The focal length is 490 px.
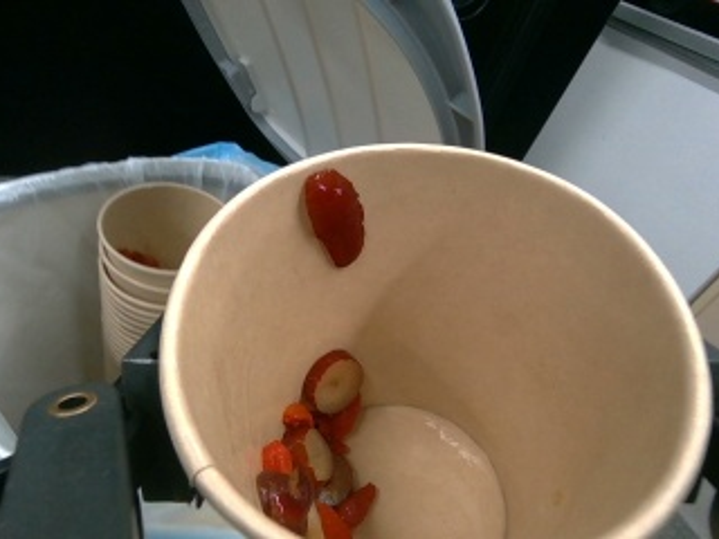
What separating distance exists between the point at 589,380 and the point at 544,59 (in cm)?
131.4

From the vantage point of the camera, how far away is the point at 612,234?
85 mm

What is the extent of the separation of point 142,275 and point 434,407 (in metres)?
0.16

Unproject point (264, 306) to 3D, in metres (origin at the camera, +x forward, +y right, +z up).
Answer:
(0.099, -0.019, -0.008)

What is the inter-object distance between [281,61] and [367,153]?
165 millimetres

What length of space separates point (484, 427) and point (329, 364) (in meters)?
0.05

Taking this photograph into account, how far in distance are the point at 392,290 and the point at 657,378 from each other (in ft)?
0.23

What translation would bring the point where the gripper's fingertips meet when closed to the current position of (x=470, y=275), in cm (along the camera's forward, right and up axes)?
(0.9, 1.9, 0.5)

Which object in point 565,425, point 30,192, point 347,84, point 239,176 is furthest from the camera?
point 239,176

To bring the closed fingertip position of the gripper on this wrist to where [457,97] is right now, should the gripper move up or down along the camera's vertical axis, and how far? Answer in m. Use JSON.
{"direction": "up", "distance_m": 0.057}

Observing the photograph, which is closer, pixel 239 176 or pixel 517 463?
pixel 517 463

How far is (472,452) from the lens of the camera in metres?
0.15

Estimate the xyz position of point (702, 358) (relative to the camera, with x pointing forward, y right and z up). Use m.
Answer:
(0.069, 0.049, -0.013)

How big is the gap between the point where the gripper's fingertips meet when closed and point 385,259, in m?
0.01

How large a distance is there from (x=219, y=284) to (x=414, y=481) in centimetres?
9.3

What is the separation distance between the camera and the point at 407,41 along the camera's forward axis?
138 mm

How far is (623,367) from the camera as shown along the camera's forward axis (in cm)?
8.4

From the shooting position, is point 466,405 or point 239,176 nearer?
point 466,405

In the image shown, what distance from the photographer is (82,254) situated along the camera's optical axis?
289mm

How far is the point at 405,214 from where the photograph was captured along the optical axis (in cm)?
11.2

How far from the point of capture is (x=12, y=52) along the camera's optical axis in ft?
3.11

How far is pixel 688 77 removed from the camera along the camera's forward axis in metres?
1.24

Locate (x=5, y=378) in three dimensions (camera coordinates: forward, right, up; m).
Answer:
(0.280, -0.205, -0.063)

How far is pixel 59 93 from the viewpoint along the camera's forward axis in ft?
3.31

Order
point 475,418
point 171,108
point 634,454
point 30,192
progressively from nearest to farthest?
1. point 634,454
2. point 475,418
3. point 30,192
4. point 171,108

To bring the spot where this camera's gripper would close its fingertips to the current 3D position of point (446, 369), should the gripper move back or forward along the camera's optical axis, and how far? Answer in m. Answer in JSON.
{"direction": "forward", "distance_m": 0.039}

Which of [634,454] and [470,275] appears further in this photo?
[470,275]
